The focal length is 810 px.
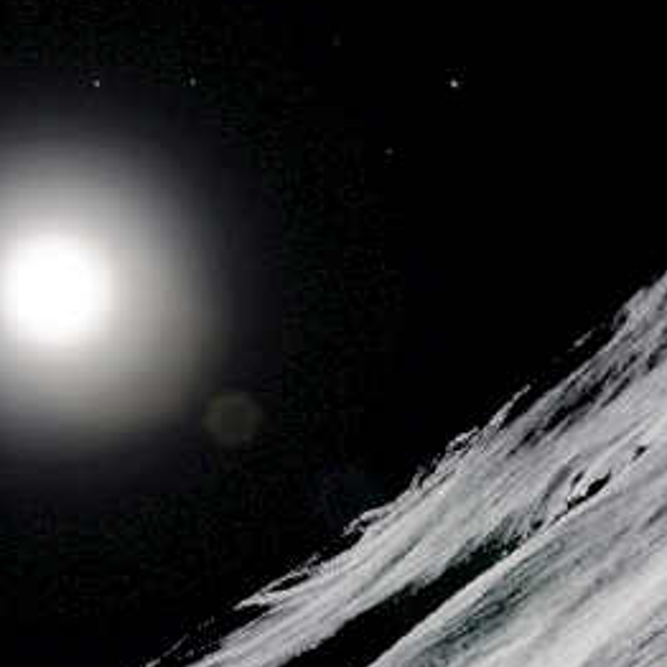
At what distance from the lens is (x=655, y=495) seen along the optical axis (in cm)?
6660

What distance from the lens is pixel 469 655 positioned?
5769 centimetres

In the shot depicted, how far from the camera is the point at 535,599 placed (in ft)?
199

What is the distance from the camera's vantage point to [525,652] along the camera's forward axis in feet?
157

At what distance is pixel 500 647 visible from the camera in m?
54.7

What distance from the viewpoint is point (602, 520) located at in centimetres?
7080

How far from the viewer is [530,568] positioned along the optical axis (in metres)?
70.1

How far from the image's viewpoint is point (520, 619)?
5828cm

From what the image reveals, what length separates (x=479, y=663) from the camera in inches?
2127
